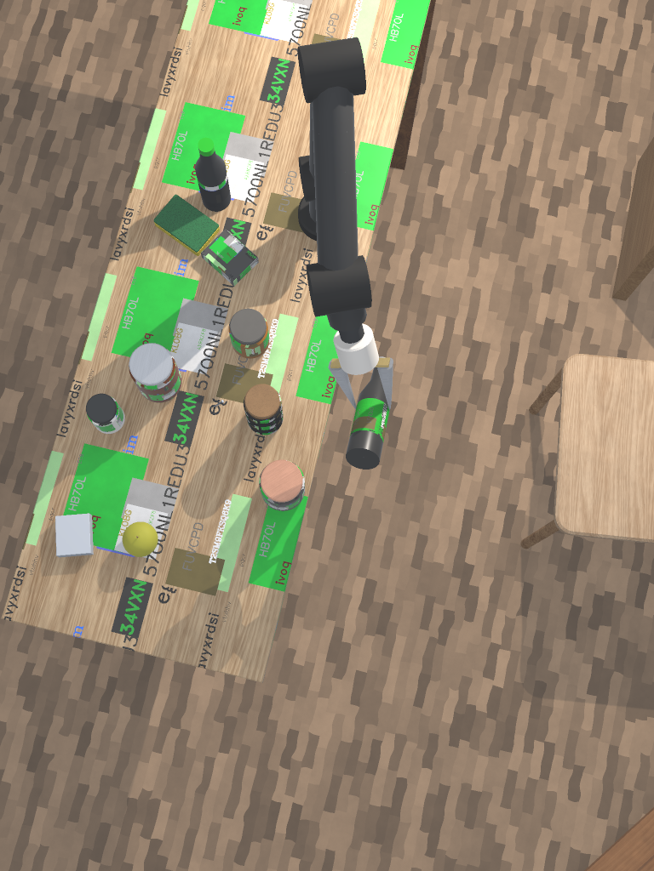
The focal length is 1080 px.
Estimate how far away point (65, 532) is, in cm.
205.4
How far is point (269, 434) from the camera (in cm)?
212.1
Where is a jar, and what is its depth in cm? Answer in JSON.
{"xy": [263, 409], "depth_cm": 199.7}
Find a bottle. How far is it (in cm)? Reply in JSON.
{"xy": [212, 177], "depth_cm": 208.7}
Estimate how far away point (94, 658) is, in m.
2.869
